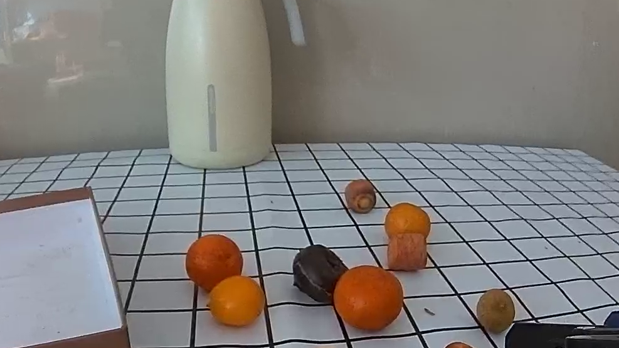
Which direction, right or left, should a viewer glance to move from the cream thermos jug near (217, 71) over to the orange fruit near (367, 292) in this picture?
right
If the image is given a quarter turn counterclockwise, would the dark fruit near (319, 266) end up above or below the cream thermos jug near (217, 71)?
above
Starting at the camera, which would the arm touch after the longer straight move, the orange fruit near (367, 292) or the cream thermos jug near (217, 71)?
the cream thermos jug
